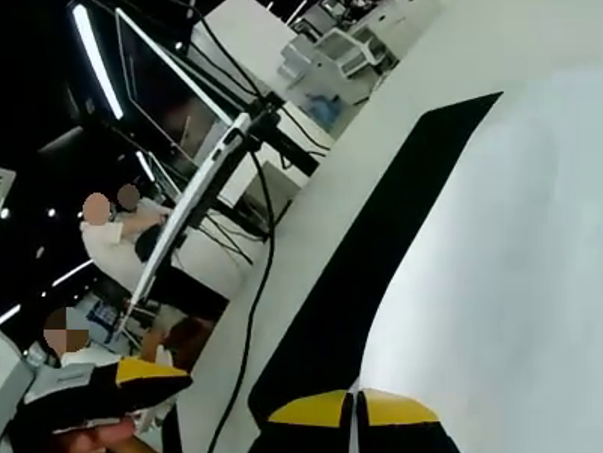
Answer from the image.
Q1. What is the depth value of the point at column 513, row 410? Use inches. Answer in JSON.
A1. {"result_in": 3.1}

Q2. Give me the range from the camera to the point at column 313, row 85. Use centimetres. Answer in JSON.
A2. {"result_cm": 357.0}

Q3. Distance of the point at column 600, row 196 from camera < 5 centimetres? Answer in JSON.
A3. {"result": false}

